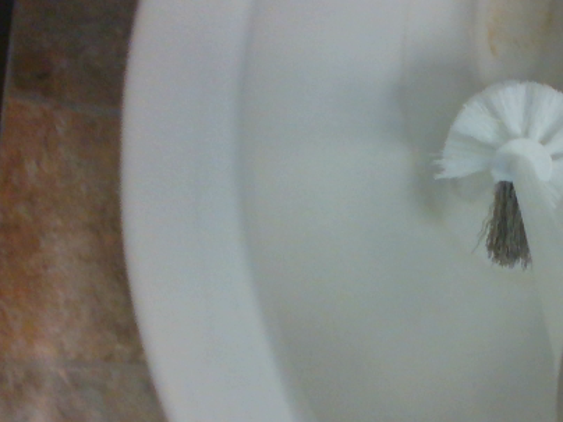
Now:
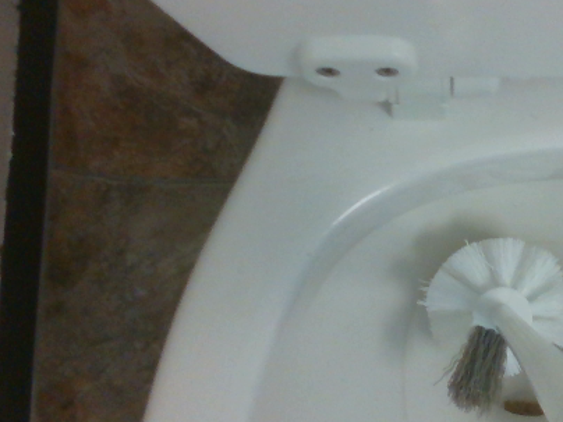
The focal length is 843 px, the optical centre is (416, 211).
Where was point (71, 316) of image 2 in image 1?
out of view
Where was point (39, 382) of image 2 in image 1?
[16, 49]
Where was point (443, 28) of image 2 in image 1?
out of view
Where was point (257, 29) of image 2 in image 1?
out of view
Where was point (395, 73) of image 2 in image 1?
out of view
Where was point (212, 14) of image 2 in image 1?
out of view
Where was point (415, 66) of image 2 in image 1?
out of view
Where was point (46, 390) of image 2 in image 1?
[23, 59]
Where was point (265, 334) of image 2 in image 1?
out of view
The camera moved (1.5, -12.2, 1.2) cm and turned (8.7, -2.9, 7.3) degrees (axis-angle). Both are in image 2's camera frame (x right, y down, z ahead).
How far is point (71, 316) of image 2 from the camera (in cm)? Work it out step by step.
Same point in image 1: out of view, so can't triangulate
Depth ~ 70.1 cm
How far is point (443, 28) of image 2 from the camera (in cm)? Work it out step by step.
Same point in image 1: out of view, so can't triangulate
Depth ~ 26.4 cm
